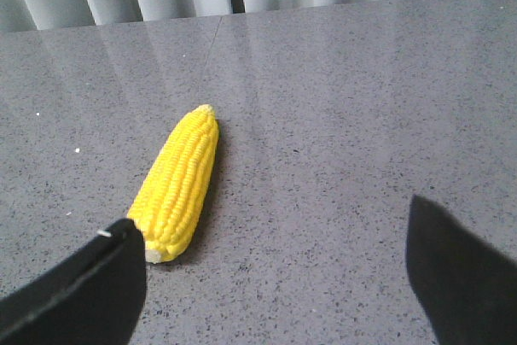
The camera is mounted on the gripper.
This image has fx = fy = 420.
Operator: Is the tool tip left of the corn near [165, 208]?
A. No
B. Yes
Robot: A. No
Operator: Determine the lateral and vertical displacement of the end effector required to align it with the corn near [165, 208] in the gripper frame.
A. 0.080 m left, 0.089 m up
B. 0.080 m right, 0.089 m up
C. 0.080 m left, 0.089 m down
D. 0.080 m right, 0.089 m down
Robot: C. 0.080 m left, 0.089 m down
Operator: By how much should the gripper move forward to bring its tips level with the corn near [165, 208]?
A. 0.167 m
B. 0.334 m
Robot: A. 0.167 m
